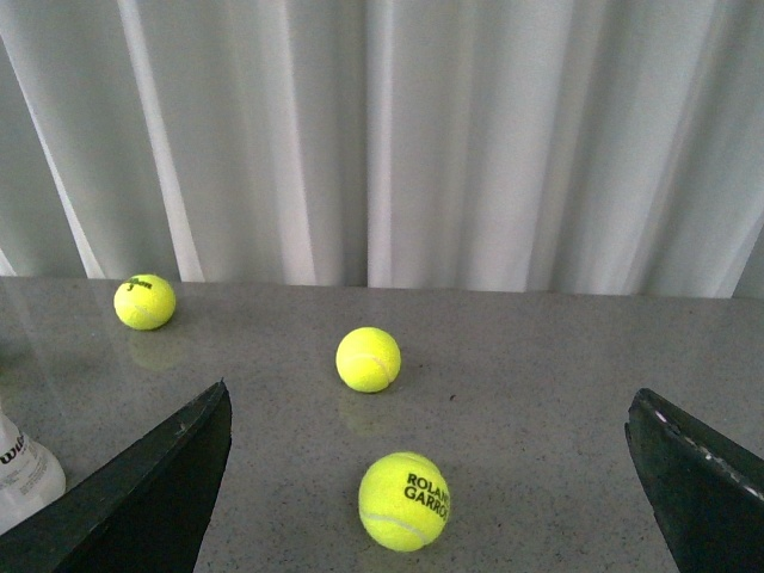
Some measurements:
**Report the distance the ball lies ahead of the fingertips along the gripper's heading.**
Around 134 mm to go.

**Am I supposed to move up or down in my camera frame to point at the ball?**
Down.

